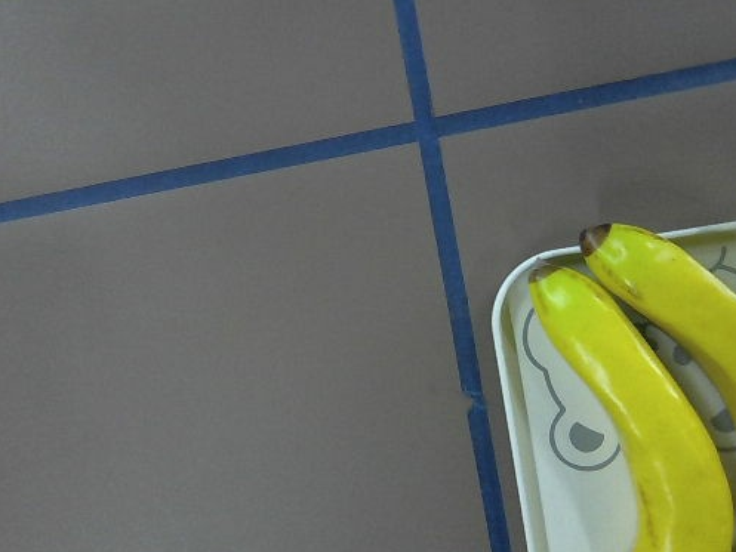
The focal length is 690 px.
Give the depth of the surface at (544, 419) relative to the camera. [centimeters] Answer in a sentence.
It's roughly 33.8 centimeters from the lens.

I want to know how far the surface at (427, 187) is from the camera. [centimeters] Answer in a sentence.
It's roughly 34.0 centimeters from the lens.

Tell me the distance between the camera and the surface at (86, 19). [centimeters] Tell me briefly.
34.8 centimeters.

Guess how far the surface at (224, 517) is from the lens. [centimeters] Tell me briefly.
35.1 centimeters or so.

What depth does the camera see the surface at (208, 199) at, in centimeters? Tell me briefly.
Depth: 34.7 centimeters.

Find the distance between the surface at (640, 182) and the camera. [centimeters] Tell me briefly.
Around 33.3 centimeters.

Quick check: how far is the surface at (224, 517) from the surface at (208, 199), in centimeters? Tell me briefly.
roughly 16.4 centimeters

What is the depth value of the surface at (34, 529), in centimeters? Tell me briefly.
About 35.9 centimeters from the camera.

